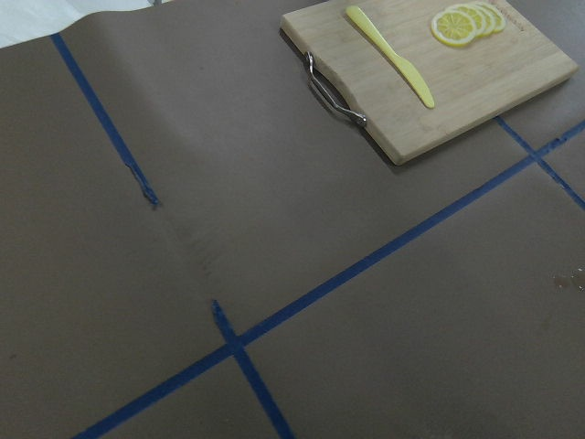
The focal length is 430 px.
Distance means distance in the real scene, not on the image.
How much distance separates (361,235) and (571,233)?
0.233 metres

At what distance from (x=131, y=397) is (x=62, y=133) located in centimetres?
25.5

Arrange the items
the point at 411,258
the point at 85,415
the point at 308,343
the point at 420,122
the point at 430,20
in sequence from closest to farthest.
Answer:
the point at 85,415, the point at 308,343, the point at 411,258, the point at 420,122, the point at 430,20

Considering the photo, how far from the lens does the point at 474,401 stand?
1.165 feet

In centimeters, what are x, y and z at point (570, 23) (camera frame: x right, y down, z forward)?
(41.5, -29.7, 63.0)

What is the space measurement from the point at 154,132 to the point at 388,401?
0.329 metres

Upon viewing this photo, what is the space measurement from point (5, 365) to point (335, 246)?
0.916ft

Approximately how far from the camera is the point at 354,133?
1.525ft

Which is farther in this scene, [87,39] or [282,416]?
[87,39]

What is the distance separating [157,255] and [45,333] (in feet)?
0.334

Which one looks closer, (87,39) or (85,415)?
(85,415)

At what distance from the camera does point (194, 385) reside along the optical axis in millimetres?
326

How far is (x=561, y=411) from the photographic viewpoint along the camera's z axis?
0.363 m

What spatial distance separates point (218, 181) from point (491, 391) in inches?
12.06

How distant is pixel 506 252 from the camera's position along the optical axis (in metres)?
0.427

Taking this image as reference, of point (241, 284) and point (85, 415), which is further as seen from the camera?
point (241, 284)

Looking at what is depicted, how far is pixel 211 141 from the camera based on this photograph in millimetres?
430

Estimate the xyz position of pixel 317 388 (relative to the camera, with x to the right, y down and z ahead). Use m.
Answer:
(0.020, 0.133, 0.340)

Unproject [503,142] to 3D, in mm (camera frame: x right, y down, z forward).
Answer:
(245, -93, 495)

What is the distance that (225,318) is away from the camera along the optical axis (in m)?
0.353

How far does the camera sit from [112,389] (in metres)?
0.316

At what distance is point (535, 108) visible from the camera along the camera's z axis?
53.0cm

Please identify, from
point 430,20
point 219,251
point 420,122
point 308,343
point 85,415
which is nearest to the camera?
point 85,415
